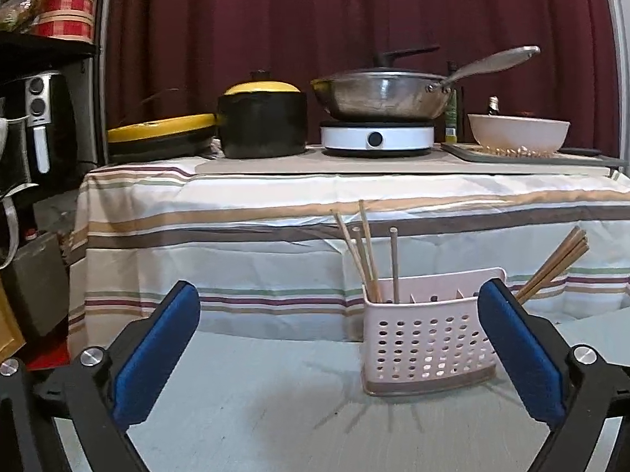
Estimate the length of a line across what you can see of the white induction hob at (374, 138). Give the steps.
Physical size ≈ 24.1 cm
Edge pixels: (321, 138), (433, 140)
Size in the image = sqrt((433 - 321)^2 + (140 - 138)^2) = 112 px
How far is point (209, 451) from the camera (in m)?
0.28
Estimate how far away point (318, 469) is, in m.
0.27
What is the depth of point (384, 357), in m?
0.37
